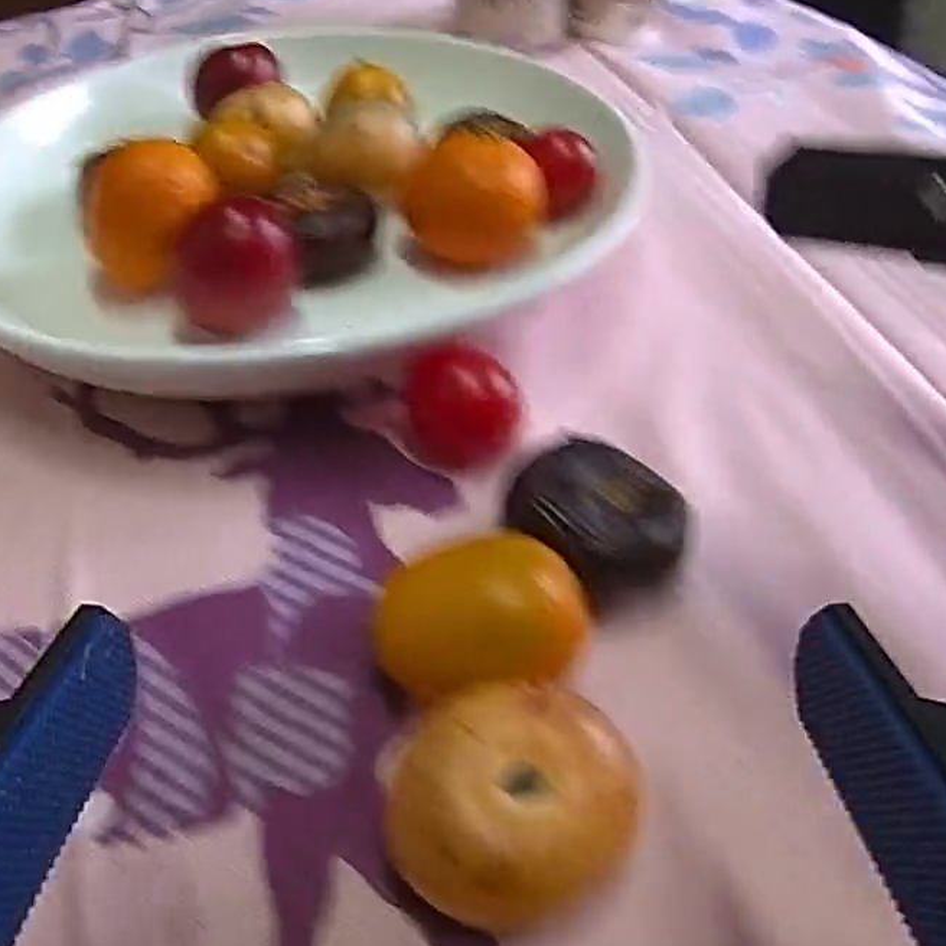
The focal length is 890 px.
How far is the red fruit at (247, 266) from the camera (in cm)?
24.7
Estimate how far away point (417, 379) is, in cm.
22.2
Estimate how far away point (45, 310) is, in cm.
25.9
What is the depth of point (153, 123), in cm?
36.3
